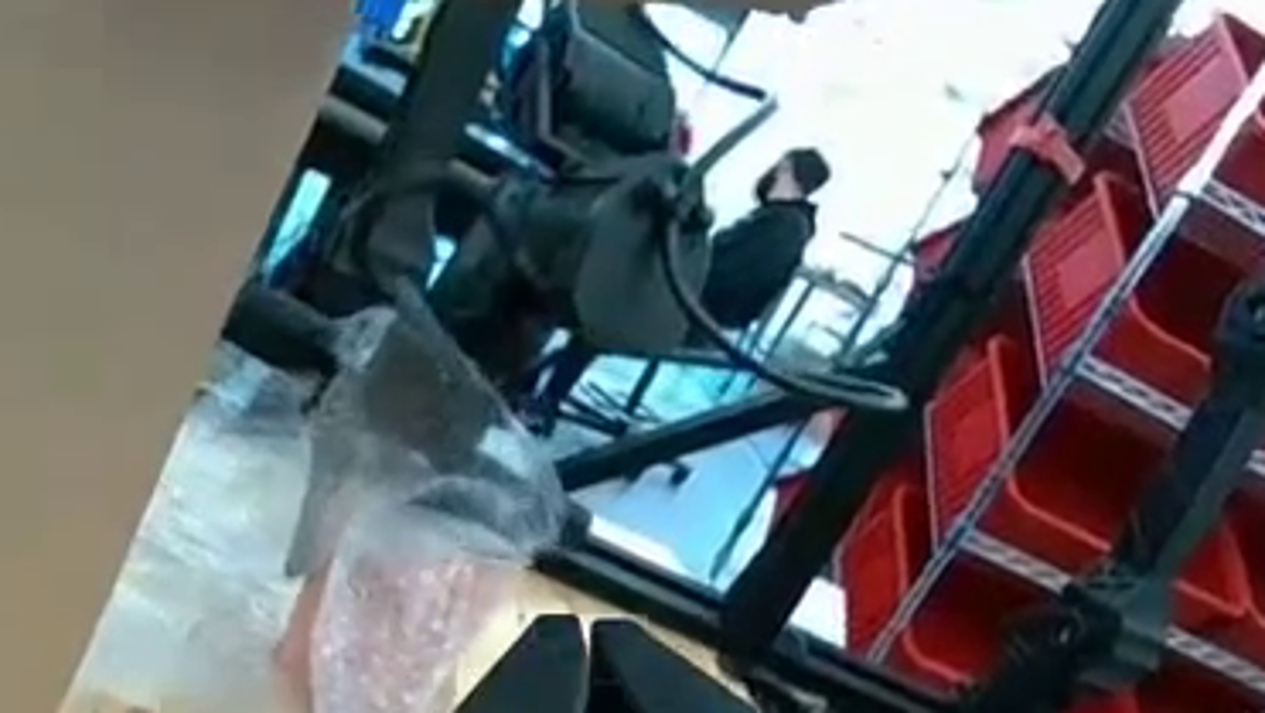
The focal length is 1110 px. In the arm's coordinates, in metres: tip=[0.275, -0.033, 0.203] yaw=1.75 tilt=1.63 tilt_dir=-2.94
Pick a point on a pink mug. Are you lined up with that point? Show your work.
Pink mug: pixel (387, 632)
Spot straight below the gripper: below the image
Error right in the image ≈ 0.020 m
Error up in the image ≈ 0.358 m
Image right, in the arm's axes = (cos(yaw), sin(yaw)) = (cos(1.75), sin(1.75)) = (-0.178, 0.984)
Image up, in the arm's axes = (-sin(yaw), cos(yaw)) = (-0.984, -0.178)
Move = error right × image right + error up × image up = 0.020 × (-0.178, 0.984) + 0.358 × (-0.984, -0.178) = (-0.356, -0.044) m
New position = tip + move = (0.275, -0.033) + (-0.356, -0.044) = (-0.081, -0.077) m
Length of the move = √((-0.356)² + (-0.044)²) = 0.359 m
Lined up (within 0.02 m)? 0.359 ≥ 0.02, so no
